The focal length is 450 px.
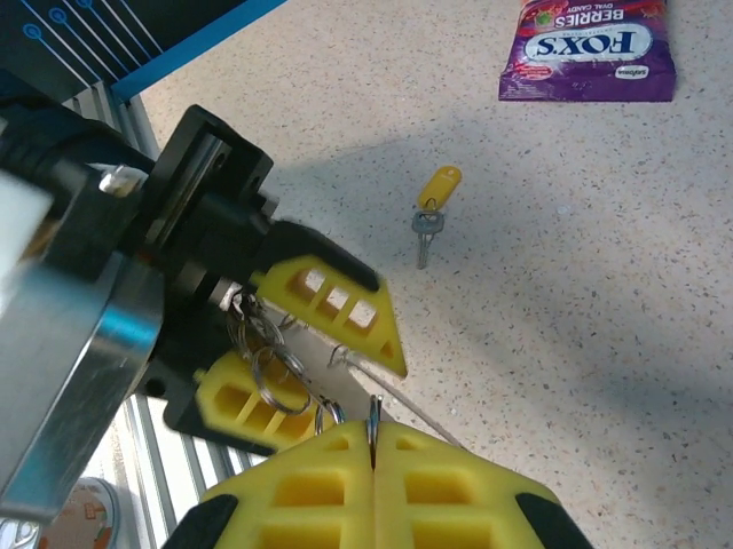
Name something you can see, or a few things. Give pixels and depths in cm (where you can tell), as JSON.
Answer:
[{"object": "purple candy packet", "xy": [590, 47], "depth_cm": 37.2}, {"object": "table", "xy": [596, 297], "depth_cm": 30.9}, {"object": "keyring", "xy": [373, 426]}, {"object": "yellow-headed key", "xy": [434, 204], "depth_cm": 37.4}]

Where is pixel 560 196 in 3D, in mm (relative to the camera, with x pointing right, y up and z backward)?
(150, 65, -349)

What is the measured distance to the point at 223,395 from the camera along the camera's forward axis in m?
0.14

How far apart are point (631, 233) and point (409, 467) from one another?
1.039 ft

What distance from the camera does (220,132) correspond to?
0.13m

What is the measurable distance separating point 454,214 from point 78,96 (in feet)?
1.85

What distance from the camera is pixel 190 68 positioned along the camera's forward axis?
566mm

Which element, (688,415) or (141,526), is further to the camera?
(141,526)

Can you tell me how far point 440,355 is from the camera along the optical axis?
1.054 ft

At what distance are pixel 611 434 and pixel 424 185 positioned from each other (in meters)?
0.23

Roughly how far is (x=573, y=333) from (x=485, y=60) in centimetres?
28.4

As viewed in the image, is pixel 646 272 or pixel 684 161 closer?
pixel 646 272

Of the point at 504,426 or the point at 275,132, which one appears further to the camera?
the point at 275,132

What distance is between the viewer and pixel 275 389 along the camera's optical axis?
0.479ft

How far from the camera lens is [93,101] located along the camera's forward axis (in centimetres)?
59.5

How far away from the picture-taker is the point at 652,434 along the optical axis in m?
0.27

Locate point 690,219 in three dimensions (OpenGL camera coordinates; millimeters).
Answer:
(228, 43, -314)

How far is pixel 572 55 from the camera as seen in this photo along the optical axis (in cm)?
37.6
